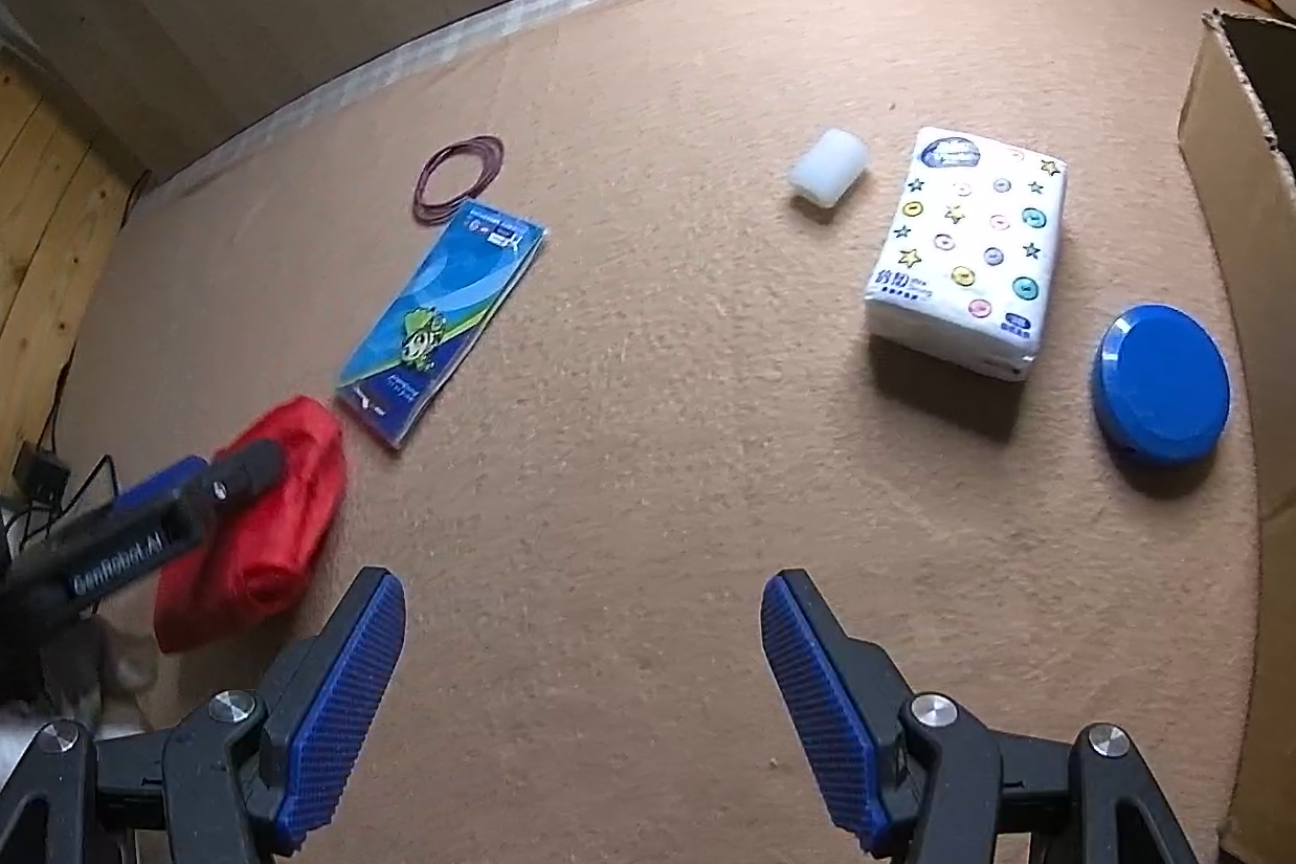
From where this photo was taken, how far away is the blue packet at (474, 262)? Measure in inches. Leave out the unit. 10.9
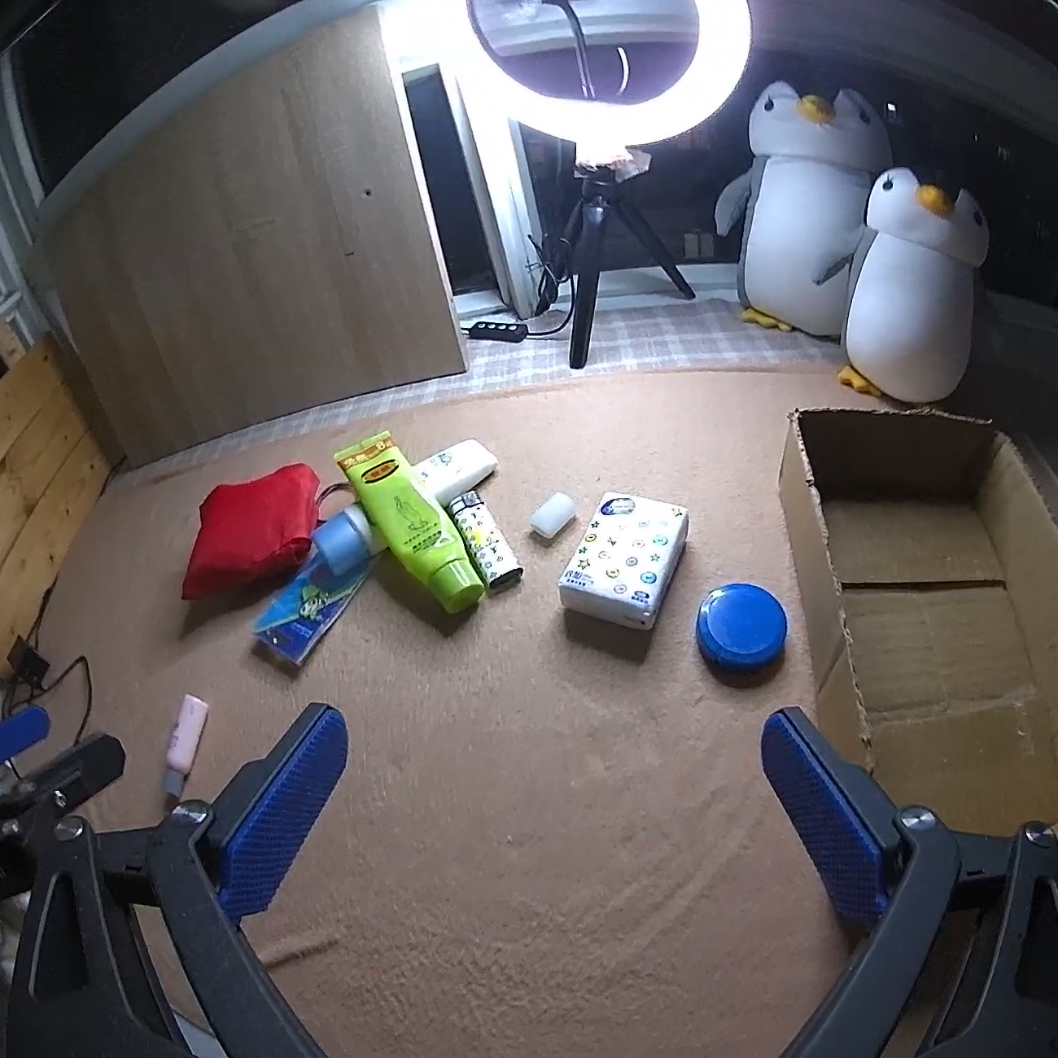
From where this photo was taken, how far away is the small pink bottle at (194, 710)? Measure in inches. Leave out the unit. 10.8
